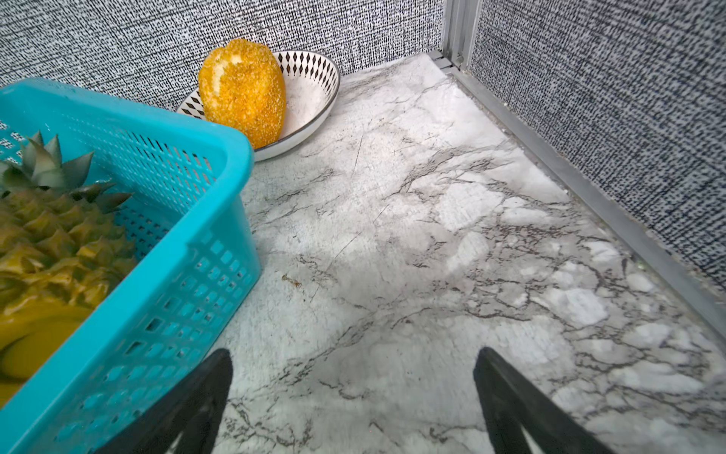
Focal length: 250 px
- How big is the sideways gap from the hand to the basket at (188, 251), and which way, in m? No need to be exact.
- Just about 0.07 m left.
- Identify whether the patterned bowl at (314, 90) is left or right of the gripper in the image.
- Easy: left.
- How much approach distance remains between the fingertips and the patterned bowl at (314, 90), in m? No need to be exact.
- About 0.30 m along the axis.
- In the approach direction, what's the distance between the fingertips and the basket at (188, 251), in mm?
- The basket at (188, 251) is 23 mm ahead.
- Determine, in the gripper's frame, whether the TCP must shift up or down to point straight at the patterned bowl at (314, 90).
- It's up in the gripper's frame.
